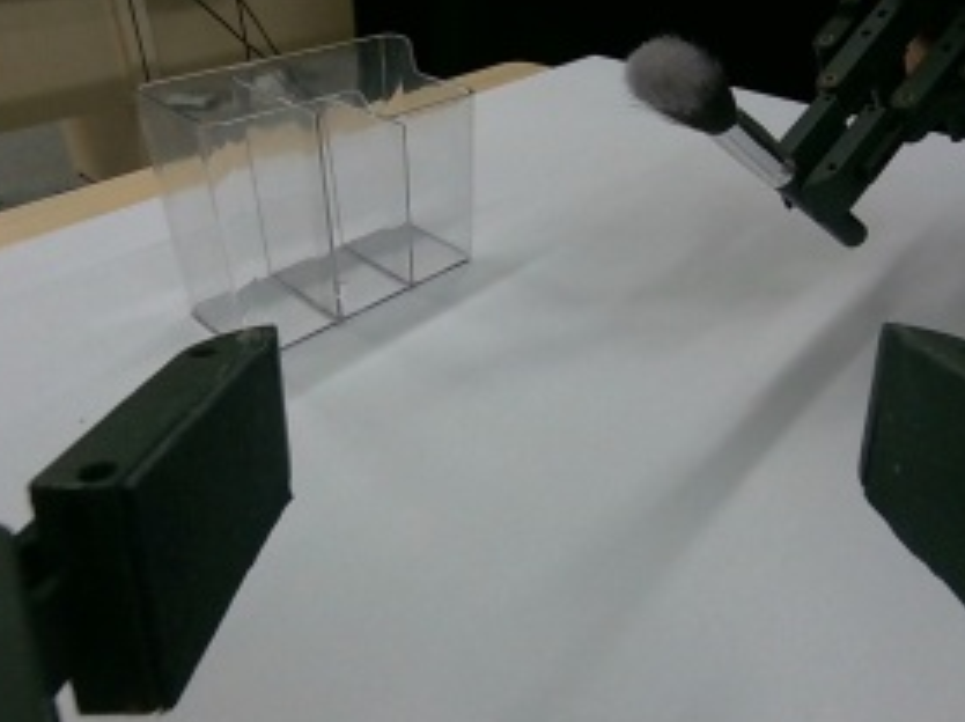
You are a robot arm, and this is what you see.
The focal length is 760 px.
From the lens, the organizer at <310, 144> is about 28.2 cm away.
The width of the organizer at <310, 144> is 13.1 cm.
